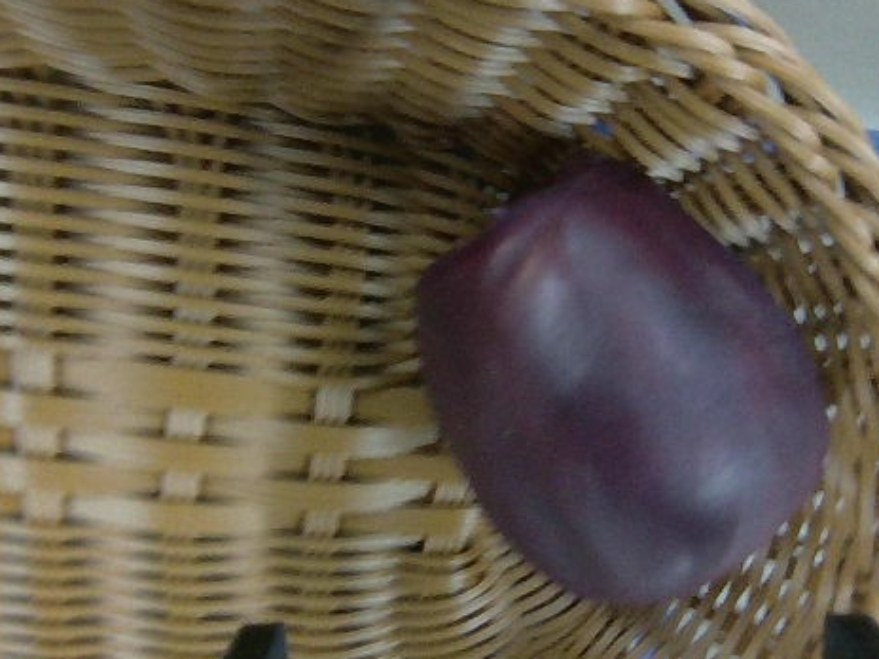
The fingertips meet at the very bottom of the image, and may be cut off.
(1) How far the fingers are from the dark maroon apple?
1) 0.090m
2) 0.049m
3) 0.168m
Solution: 2
